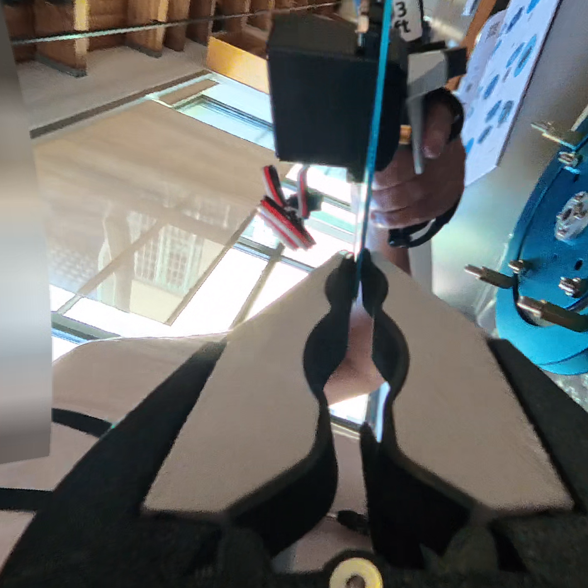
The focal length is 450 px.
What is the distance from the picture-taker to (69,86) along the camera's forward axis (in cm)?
366.2

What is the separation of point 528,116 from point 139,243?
2.45 metres

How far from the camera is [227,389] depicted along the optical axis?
86mm

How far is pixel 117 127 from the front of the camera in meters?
3.48

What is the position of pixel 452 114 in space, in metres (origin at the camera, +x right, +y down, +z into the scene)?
(0.094, -0.104, 0.249)

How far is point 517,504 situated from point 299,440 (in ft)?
0.11

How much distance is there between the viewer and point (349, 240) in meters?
3.60

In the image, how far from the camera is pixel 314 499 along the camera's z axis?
0.07 meters

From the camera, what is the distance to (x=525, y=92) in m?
0.37

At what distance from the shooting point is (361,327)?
42.9 cm

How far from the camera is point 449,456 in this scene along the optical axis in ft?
0.22

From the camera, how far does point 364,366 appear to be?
0.45 meters

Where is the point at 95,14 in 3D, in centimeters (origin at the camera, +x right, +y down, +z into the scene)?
(-163.9, -241.1, 422.0)

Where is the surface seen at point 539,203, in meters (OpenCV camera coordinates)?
(0.121, -0.044, 0.203)
